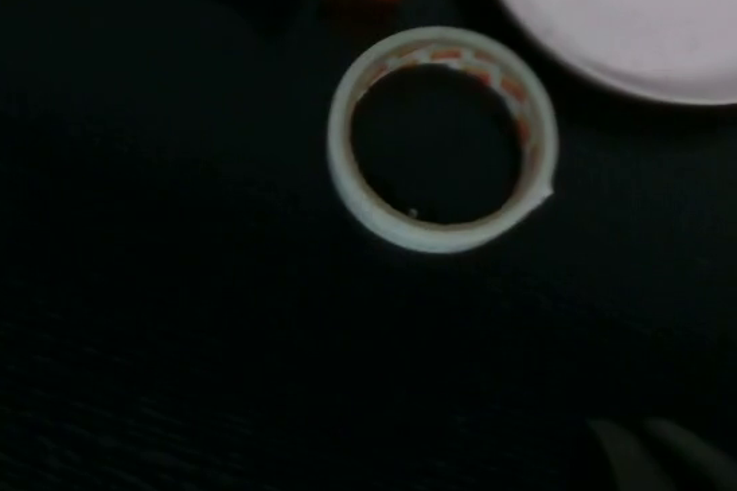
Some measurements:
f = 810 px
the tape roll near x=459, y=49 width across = 9.6 centimetres
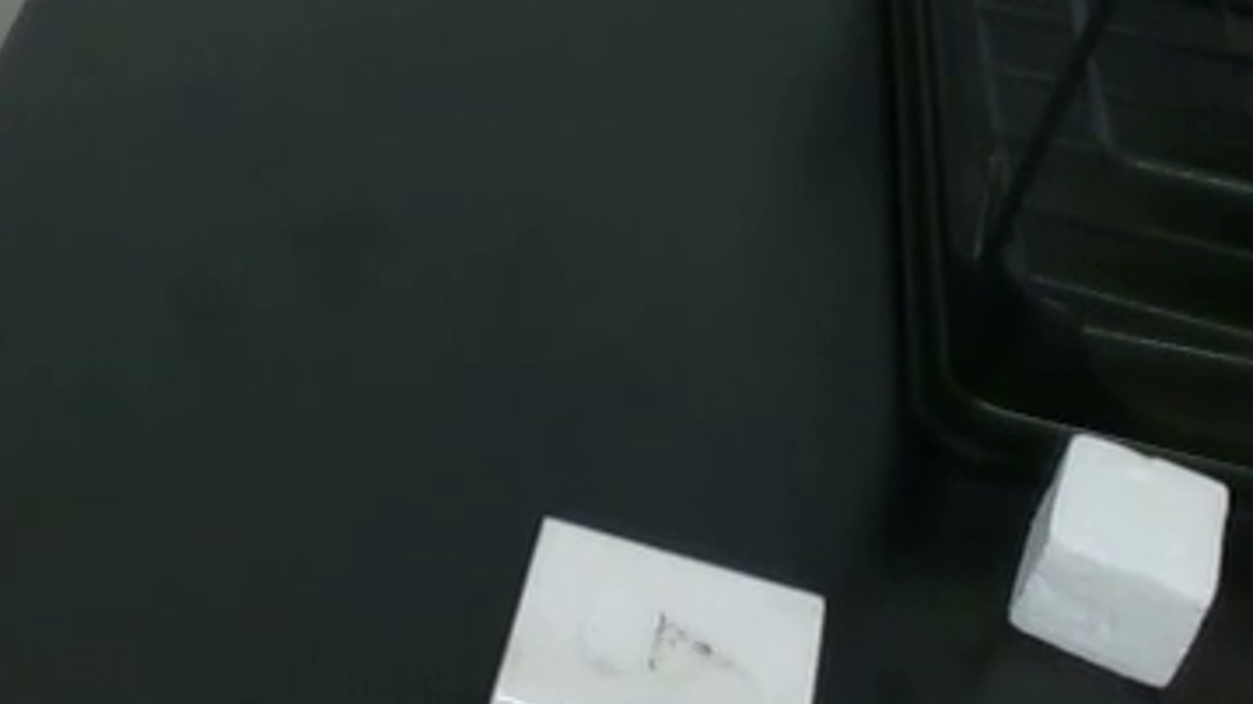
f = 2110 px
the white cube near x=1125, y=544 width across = 3.7 centimetres
